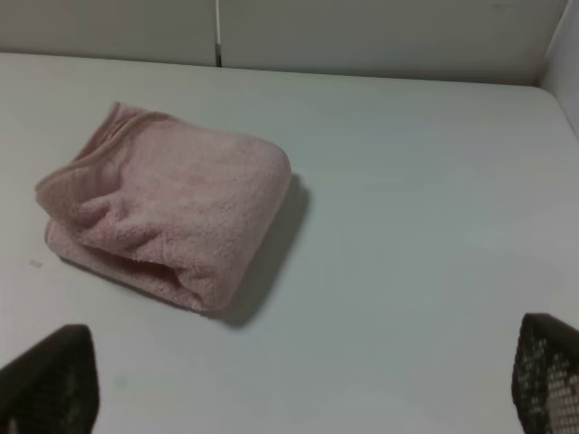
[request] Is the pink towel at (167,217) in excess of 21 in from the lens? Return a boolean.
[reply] False
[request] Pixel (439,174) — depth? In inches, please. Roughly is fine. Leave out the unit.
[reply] 22
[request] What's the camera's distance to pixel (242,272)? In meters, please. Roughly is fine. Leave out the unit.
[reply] 0.43
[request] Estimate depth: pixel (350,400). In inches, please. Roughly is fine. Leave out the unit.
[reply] 15
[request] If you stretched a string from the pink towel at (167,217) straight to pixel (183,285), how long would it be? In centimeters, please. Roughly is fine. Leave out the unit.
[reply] 5
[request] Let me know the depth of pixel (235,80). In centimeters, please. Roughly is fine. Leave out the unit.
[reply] 65
